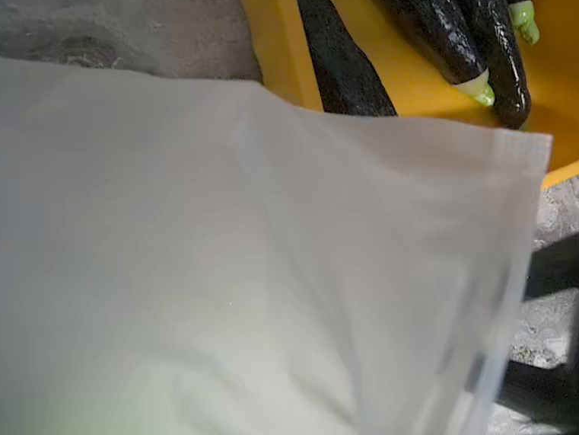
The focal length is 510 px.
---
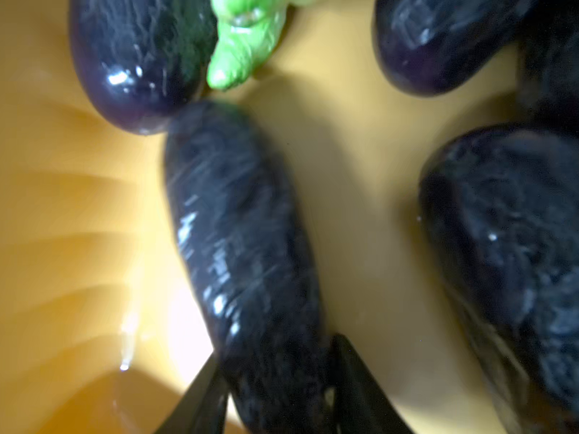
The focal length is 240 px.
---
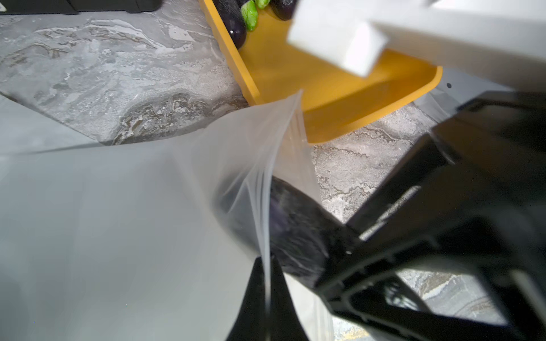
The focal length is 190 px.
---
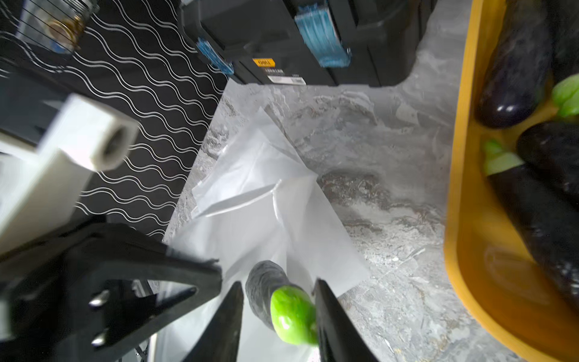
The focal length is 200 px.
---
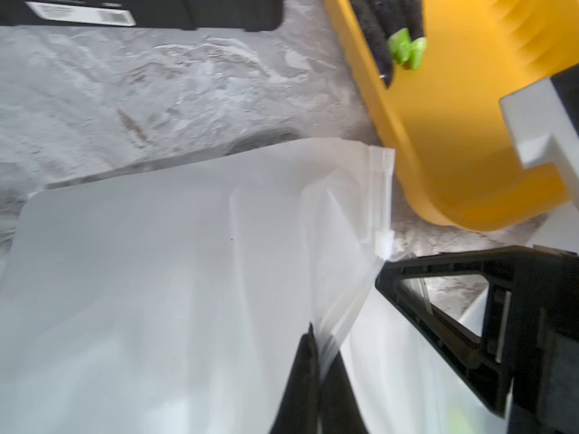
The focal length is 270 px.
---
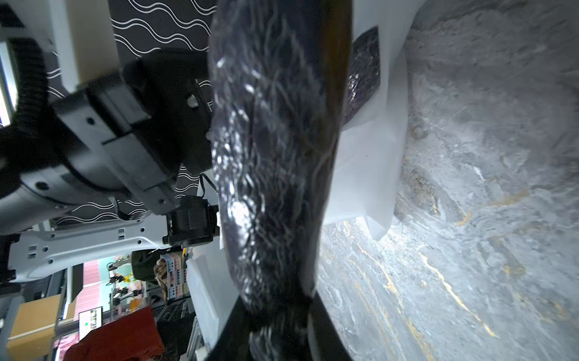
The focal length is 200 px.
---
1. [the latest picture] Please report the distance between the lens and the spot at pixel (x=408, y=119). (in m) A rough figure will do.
0.19
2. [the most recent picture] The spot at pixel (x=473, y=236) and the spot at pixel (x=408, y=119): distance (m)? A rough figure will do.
0.10
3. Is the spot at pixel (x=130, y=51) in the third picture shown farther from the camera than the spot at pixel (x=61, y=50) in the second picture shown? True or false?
True
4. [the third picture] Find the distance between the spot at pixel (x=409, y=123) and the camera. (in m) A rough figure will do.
0.29
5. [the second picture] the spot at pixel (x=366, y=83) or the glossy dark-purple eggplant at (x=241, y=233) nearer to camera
glossy dark-purple eggplant at (x=241, y=233)
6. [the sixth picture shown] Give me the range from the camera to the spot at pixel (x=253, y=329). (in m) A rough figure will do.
0.07
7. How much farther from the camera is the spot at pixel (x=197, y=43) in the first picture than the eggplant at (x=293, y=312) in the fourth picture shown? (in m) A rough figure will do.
0.18
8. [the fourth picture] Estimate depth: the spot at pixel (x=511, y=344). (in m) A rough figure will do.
0.12
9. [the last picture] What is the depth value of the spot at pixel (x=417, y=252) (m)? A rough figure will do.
0.18
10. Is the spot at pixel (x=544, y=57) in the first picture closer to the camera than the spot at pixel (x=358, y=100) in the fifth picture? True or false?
False
